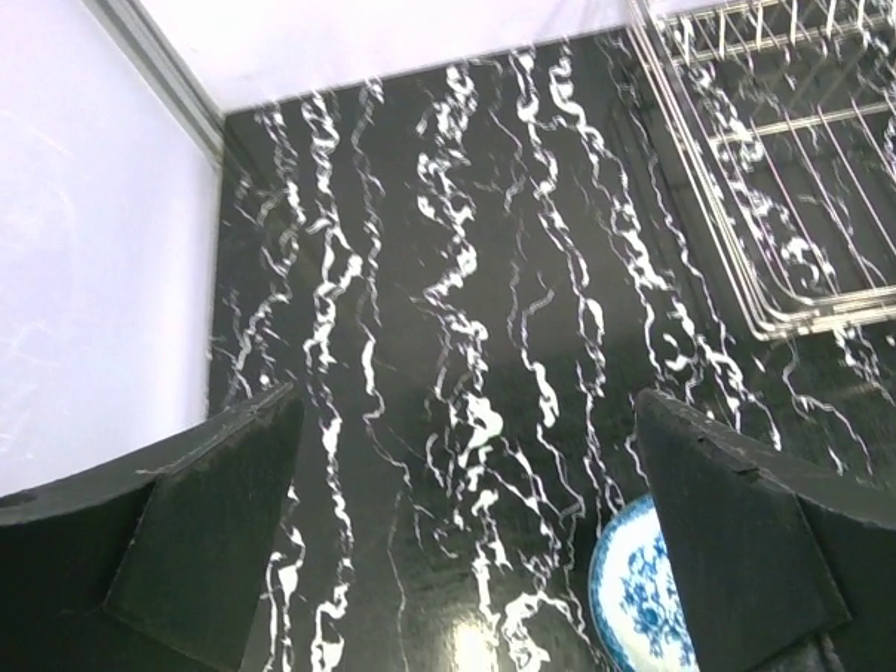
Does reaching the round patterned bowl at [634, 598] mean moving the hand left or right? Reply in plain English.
Right, as far as I can tell.

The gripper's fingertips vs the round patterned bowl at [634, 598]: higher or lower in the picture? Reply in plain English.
In the picture, the gripper's fingertips appear higher than the round patterned bowl at [634, 598].

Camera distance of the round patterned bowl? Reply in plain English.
Somewhere near 36.7 centimeters.

